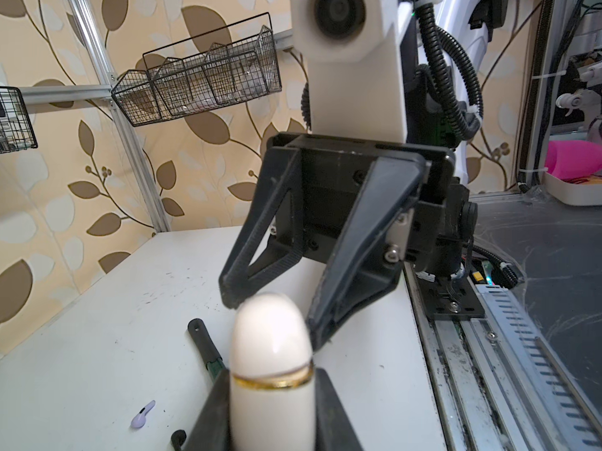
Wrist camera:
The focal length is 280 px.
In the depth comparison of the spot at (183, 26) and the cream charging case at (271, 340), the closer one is the cream charging case at (271, 340).
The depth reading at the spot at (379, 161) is thirteen centimetres.
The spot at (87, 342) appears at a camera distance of forty-six centimetres.
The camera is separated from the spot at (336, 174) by fourteen centimetres.
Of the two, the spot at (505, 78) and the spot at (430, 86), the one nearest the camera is the spot at (430, 86).
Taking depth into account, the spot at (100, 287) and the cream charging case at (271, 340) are seventy-four centimetres apart.
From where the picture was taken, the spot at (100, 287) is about sixty-two centimetres away.
